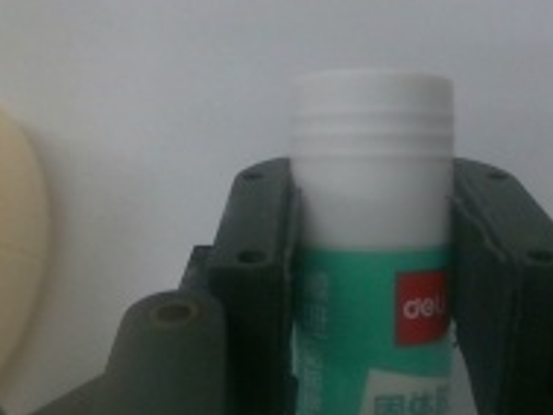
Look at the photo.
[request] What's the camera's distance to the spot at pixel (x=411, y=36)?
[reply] About 6.3 in from the camera.
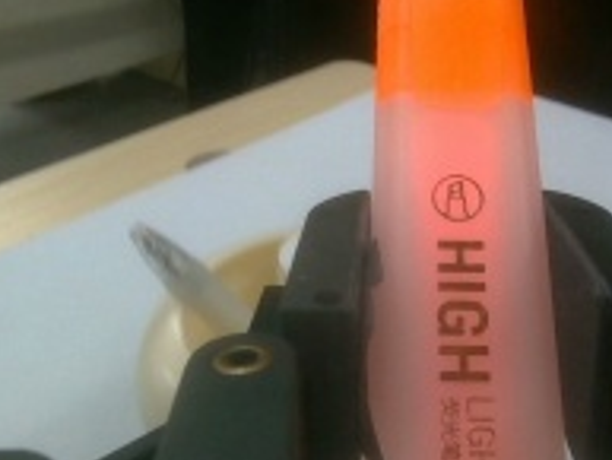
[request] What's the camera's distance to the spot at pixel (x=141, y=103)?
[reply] About 83.3 in from the camera.
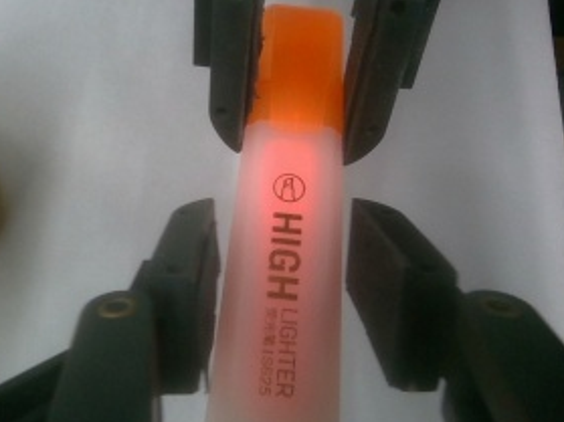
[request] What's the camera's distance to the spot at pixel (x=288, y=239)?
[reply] About 3.7 in from the camera.
